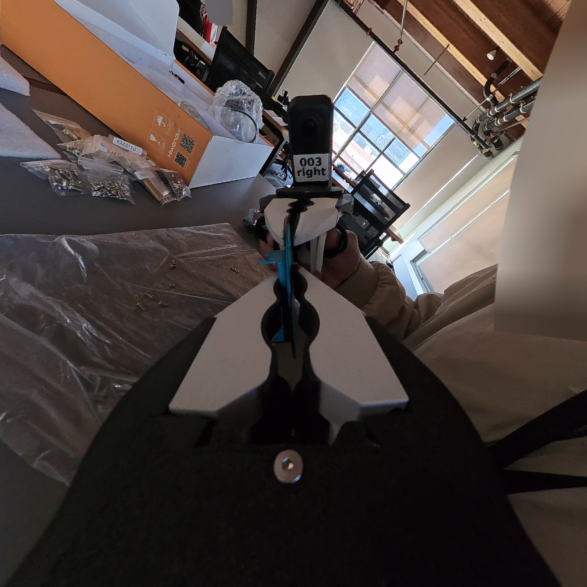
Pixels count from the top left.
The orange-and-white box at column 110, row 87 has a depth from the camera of 32.2 cm.
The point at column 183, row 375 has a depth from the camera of 7.2 cm.
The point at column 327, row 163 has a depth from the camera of 26.7 cm.
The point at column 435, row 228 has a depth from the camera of 477.3 cm.
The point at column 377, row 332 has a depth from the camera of 8.8 cm.
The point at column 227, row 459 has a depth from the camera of 5.1 cm.
